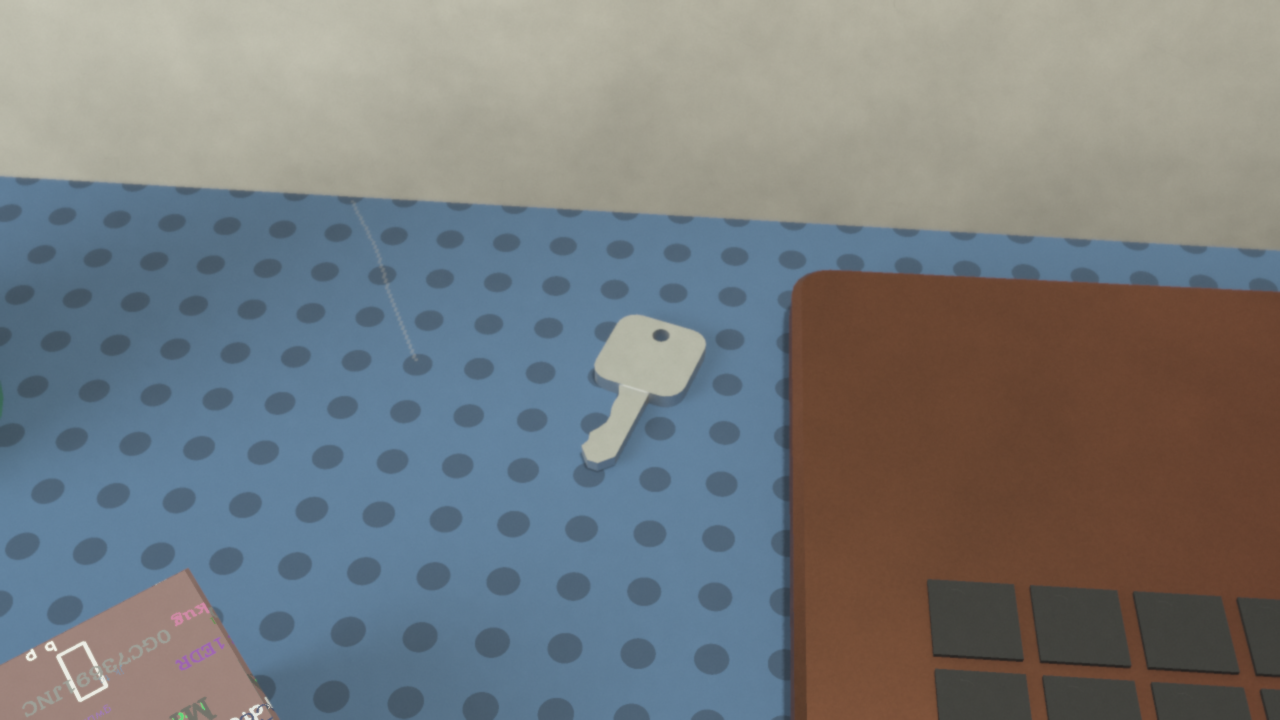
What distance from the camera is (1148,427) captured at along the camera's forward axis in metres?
0.29

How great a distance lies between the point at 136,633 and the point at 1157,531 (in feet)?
0.61

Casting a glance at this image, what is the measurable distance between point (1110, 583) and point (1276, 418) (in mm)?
60

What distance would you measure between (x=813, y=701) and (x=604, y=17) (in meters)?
0.29

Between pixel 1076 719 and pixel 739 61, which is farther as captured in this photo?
pixel 739 61

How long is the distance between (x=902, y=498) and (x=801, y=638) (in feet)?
0.13

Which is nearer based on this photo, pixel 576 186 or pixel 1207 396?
pixel 1207 396

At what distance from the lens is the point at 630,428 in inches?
11.92

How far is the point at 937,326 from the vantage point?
0.31 meters

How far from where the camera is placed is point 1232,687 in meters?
0.25

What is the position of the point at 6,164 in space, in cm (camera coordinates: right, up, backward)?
(-24.8, 7.7, -55.3)

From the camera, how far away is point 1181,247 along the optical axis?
34.6 centimetres

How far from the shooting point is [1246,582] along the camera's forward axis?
0.870 feet

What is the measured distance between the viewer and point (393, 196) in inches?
21.60

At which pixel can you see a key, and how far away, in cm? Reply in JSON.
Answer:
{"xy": [641, 379], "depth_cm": 31.1}

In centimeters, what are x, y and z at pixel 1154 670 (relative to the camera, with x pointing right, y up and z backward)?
(9.2, -5.5, -25.2)

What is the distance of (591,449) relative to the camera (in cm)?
29.9

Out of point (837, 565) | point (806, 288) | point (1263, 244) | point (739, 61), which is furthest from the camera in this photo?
point (1263, 244)
